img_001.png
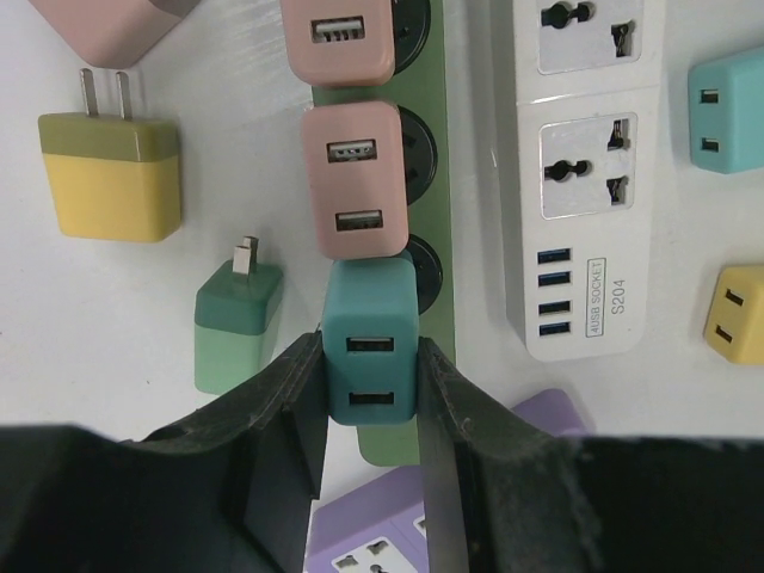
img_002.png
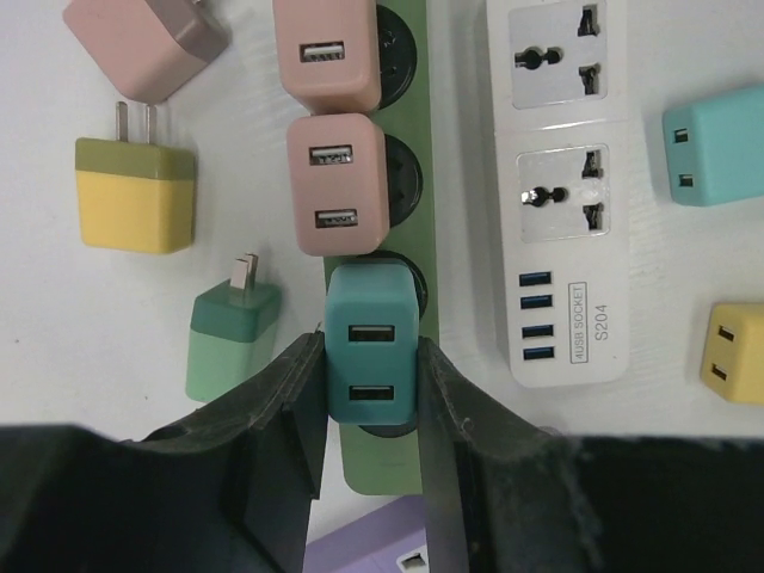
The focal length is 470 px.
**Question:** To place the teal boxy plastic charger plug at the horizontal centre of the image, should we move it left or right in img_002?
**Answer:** Right.

